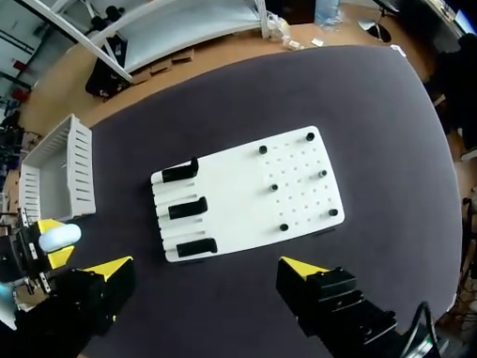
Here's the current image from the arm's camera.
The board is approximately 6in in width.
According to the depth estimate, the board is 11in from the camera.
